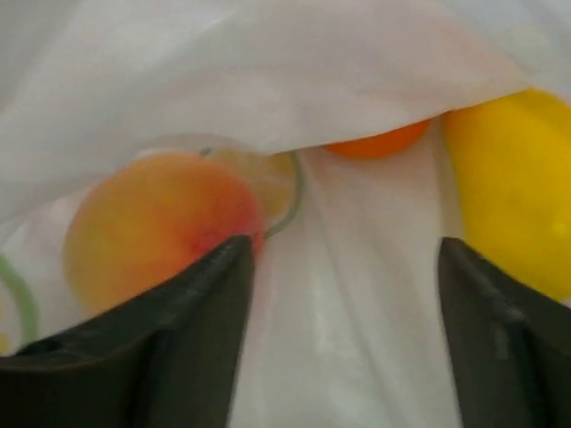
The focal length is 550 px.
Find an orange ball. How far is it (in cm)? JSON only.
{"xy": [398, 139], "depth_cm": 26.1}
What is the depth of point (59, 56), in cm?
30.7
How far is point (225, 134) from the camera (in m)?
0.280
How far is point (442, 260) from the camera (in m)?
0.140
